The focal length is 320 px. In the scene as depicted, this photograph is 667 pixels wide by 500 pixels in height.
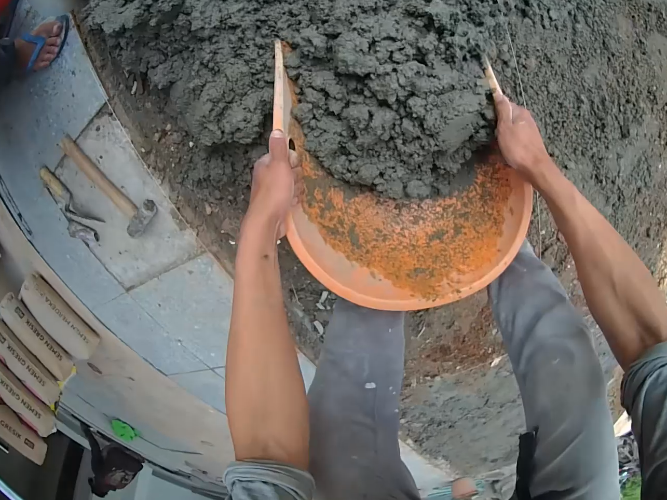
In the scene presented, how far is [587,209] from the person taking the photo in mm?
262

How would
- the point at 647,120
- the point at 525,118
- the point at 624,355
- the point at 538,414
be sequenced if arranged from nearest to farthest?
the point at 624,355, the point at 538,414, the point at 525,118, the point at 647,120

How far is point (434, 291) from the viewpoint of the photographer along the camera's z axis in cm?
43.2

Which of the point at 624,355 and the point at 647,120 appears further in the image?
the point at 647,120

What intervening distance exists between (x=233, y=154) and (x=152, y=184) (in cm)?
19.7

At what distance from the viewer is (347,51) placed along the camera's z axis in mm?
338

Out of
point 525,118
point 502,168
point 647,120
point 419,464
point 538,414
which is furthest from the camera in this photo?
point 419,464

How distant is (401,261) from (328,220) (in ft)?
0.438

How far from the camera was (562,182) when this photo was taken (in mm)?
289

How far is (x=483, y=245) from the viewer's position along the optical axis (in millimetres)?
455

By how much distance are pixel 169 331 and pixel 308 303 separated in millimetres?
473

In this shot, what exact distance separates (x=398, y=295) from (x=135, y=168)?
574 mm

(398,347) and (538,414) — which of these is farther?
(398,347)

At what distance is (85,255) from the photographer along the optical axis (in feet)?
2.355

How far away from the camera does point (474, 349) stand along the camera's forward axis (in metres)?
0.994

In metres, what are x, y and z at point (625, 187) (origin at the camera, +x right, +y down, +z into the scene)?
(0.774, -0.171, 0.575)

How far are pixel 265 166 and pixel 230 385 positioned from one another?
241 mm

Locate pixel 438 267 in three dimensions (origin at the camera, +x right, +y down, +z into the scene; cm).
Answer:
(16.2, 2.7, 47.4)

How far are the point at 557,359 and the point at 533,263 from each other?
181 mm

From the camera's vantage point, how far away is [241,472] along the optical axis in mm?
215

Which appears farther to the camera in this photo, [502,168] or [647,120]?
[647,120]

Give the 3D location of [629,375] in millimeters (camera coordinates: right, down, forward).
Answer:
(260, 117, 176)

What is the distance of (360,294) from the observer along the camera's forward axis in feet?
1.349
